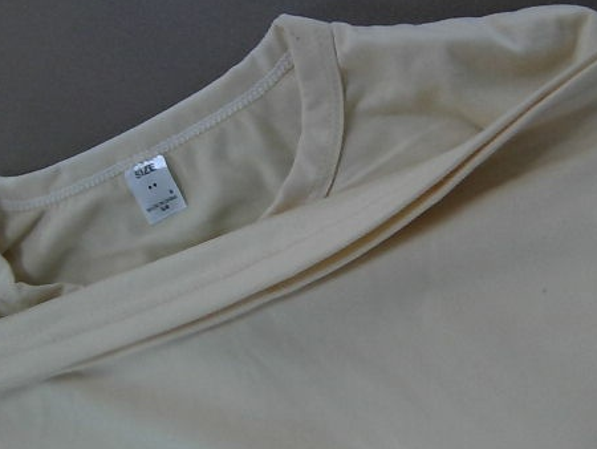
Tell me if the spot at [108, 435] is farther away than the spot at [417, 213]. yes
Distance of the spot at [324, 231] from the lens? around 254 mm
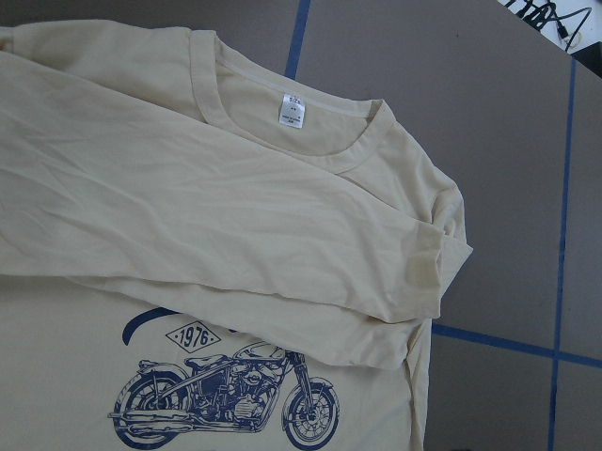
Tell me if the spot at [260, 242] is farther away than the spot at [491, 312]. no
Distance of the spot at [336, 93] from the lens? around 400 mm
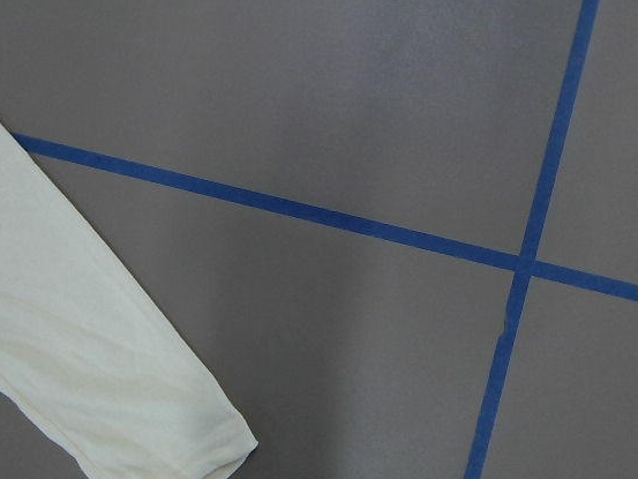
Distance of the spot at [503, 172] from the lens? around 331 mm
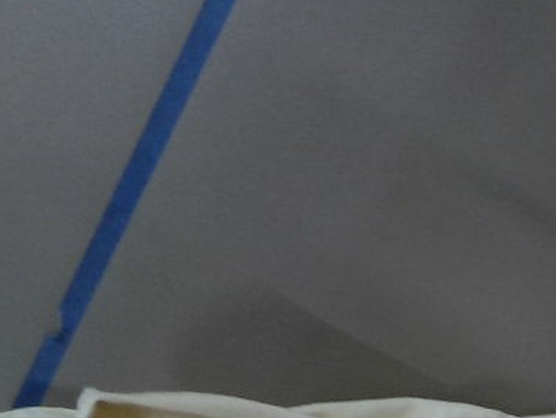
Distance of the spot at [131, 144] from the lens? around 244 mm
